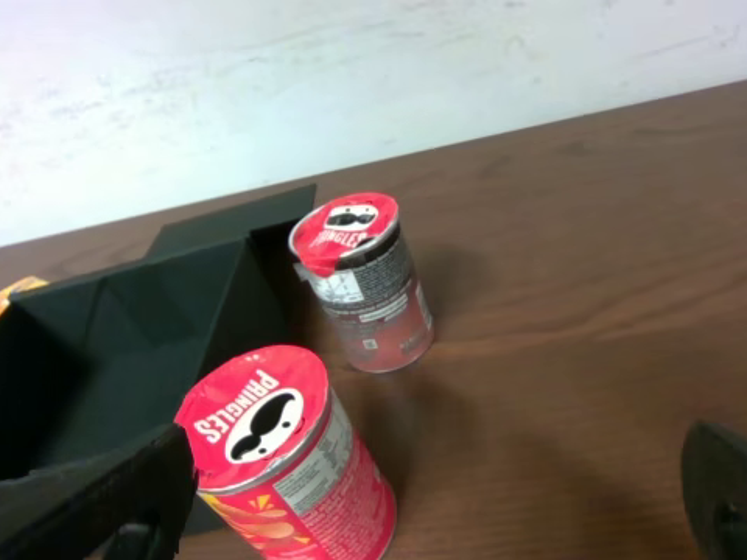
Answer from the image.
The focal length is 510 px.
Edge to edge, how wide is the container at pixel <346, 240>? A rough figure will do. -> 6 centimetres
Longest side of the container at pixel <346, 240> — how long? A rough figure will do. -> 12 centimetres
